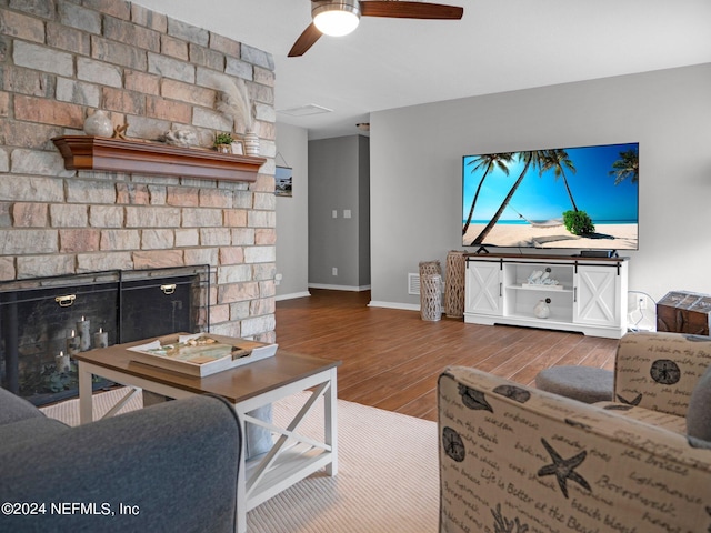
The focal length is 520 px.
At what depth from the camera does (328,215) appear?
27.0ft

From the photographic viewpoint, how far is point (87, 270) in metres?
3.07

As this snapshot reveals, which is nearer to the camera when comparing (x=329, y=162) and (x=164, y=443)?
(x=164, y=443)

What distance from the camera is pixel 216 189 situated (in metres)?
3.82

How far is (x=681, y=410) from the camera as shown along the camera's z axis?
1.55 metres

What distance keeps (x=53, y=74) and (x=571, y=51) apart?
3.73 m

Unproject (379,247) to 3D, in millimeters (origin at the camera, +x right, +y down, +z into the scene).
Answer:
(298, -243, 6516)

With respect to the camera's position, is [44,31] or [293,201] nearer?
[44,31]

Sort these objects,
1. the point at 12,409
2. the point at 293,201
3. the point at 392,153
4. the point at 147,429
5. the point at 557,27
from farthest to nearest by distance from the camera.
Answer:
the point at 293,201
the point at 392,153
the point at 557,27
the point at 12,409
the point at 147,429

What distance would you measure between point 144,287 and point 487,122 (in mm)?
3952

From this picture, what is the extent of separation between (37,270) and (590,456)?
295cm

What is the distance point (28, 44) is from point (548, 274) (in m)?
4.56

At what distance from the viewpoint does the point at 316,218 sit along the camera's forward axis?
8.35 metres

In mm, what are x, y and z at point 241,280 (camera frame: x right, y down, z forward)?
(-886, 108, 4059)

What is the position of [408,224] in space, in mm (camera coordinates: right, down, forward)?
(634, -501, 6266)

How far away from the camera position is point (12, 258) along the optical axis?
2748 millimetres

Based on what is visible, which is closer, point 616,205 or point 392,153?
point 616,205

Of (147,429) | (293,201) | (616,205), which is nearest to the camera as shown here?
(147,429)

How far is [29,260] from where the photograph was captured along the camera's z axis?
9.21ft

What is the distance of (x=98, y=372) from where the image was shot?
200cm

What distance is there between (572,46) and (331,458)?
3681 mm

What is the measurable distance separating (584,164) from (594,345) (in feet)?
5.58

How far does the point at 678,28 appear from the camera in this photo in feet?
12.2
